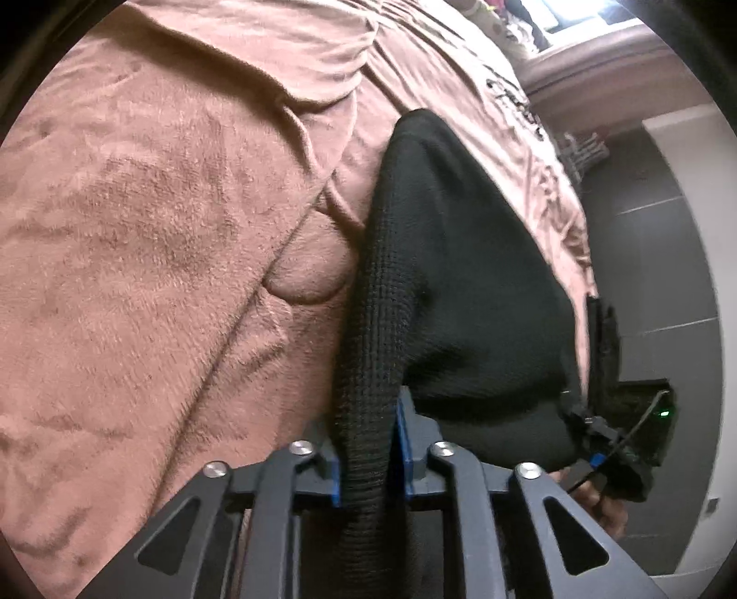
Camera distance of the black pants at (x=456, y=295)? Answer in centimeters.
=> 16.7 cm
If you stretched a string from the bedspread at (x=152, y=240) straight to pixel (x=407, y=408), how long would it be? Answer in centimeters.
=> 11.9 cm
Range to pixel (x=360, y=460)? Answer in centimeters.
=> 7.9 cm
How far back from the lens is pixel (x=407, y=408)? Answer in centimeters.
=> 9.7 cm
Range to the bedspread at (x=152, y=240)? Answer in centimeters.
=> 8.5 cm
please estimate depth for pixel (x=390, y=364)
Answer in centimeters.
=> 9.7 cm
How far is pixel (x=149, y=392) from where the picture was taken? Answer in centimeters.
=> 7.8 cm
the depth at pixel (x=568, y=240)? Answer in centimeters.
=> 50.4 cm
